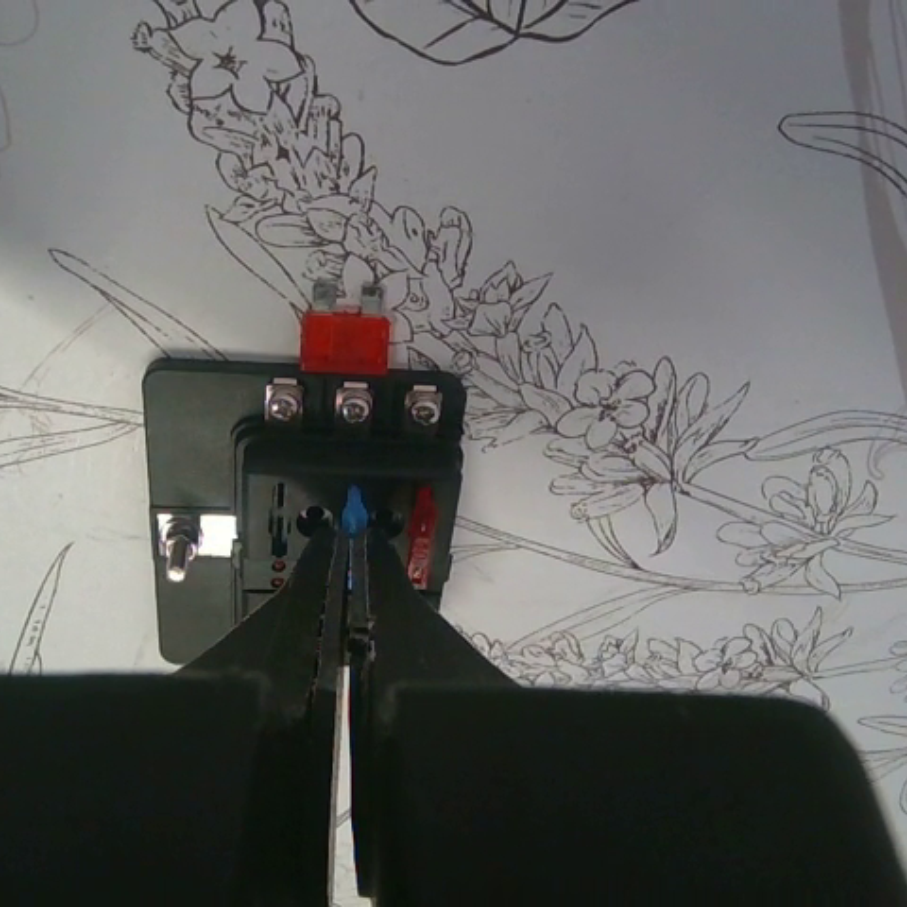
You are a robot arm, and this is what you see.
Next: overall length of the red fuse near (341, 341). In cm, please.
Roughly 1.8 cm.

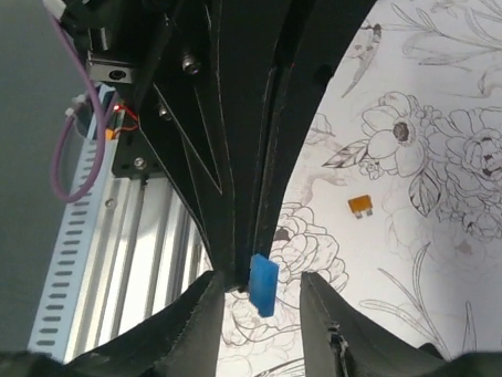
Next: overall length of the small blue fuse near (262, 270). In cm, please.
Roughly 2.0 cm.

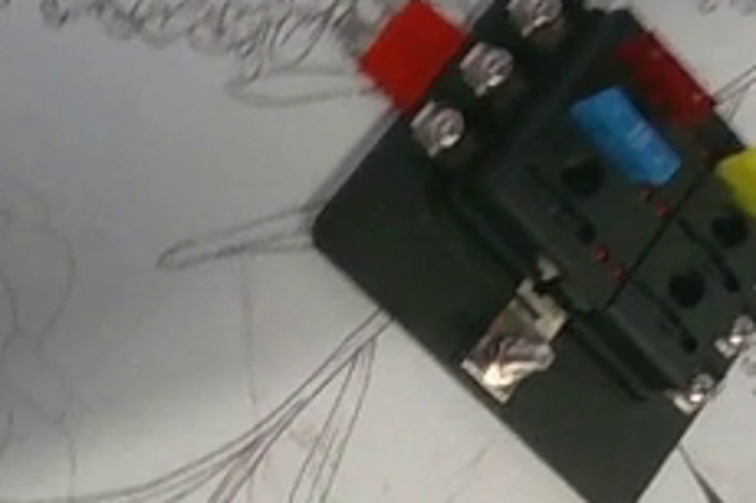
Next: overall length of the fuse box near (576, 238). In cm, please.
Roughly 10.2 cm.

